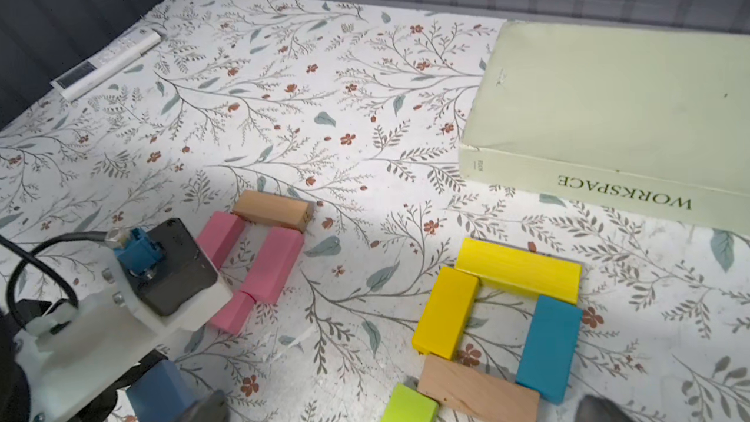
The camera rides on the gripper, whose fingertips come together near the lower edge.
(1) How much do the fingers need to go left or right to get in line with the book at x=654, y=122?
A: 20 cm to the right
B: 20 cm to the left
Solution: A
